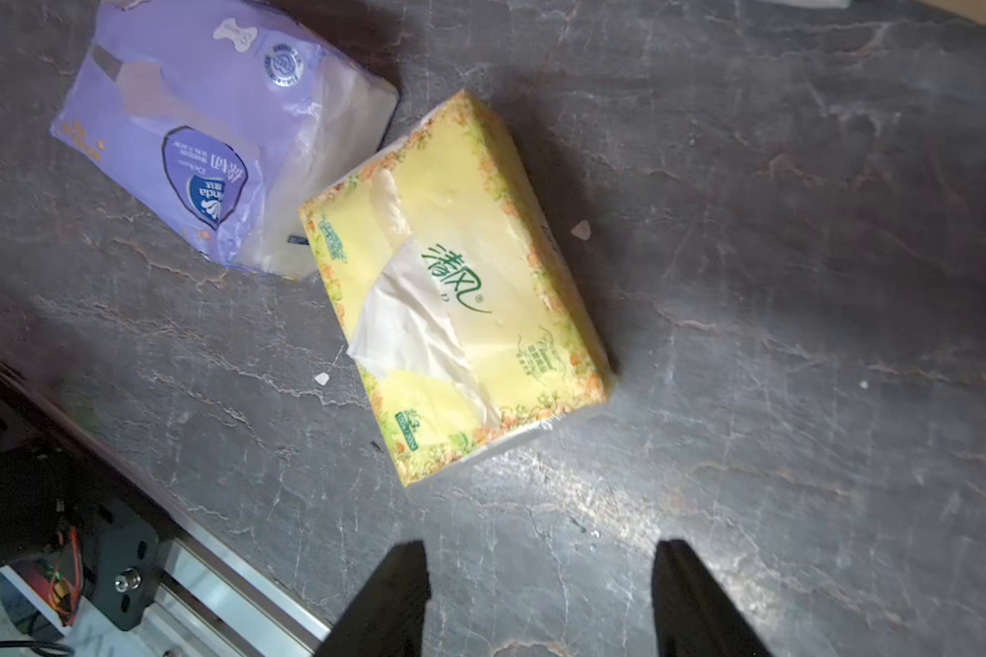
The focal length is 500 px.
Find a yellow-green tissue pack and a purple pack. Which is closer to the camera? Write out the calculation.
Yellow-green tissue pack: pixel (474, 344), depth ≈ 18.5 cm
Purple pack: pixel (221, 112), depth ≈ 21.0 cm
Compare the depths: 18.5 < 21.0
Closer: yellow-green tissue pack
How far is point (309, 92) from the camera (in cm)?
21.0
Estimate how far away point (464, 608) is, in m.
0.247
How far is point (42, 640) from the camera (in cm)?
32.4
